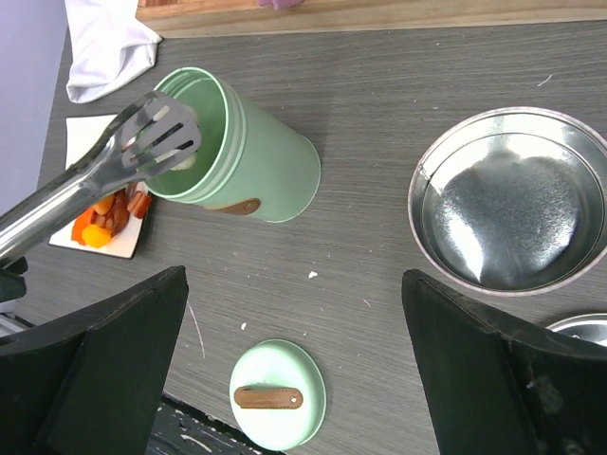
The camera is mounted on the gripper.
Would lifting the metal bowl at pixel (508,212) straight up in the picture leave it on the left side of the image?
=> no
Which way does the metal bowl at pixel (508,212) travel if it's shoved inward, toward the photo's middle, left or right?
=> left
